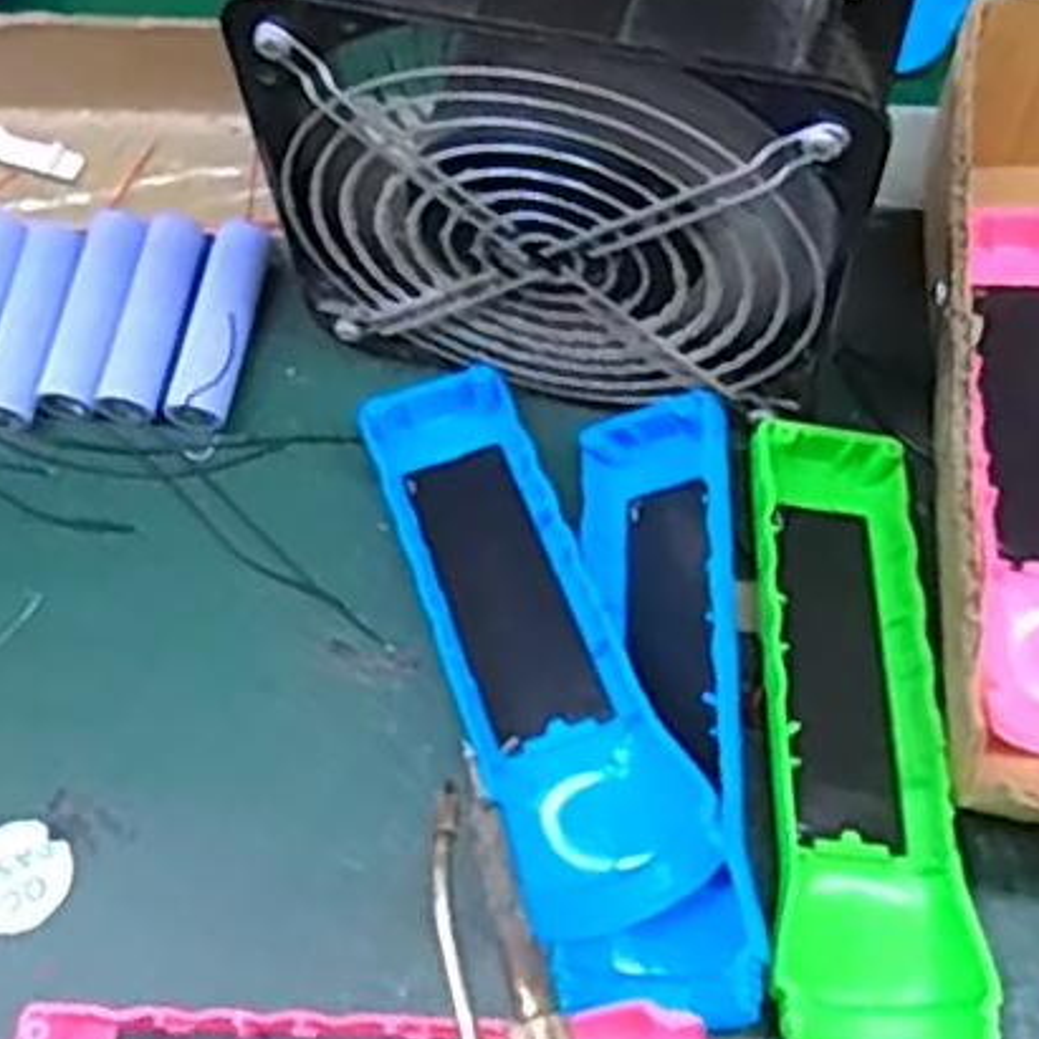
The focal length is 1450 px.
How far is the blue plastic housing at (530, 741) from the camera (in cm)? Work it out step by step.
Edges: (438, 377), (651, 920)
Physical size ~ 15.2 cm
Size in the image = sqrt((651 - 438)**2 + (920 - 377)**2) = 583 px
Distance = focal length * physical size / size in the image = 1450 * 15.2 / 583 = 37.8 cm
